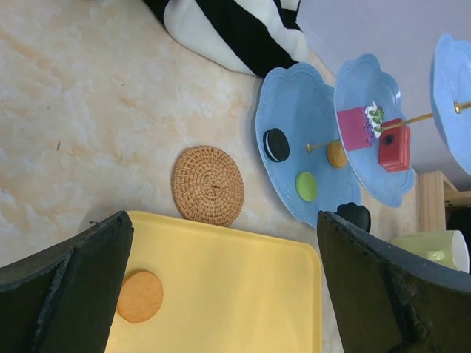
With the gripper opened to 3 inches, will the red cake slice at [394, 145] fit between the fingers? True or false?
true
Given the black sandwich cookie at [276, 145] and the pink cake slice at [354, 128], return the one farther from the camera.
the black sandwich cookie
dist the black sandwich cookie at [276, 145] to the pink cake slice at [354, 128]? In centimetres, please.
11.0 centimetres
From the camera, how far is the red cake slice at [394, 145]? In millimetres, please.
420 millimetres
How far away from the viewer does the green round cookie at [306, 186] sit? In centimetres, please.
46.9 centimetres
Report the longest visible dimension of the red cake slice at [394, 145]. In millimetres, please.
59 millimetres
